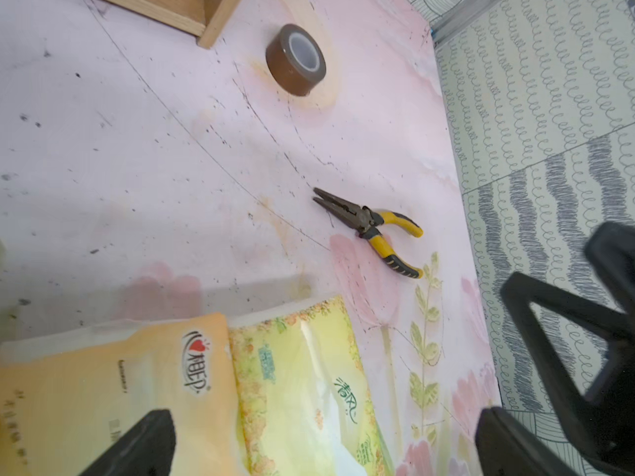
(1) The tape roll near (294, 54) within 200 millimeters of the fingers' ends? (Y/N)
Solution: N.
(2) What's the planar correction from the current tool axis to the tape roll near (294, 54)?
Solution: 30 millimeters left; 92 millimeters up.
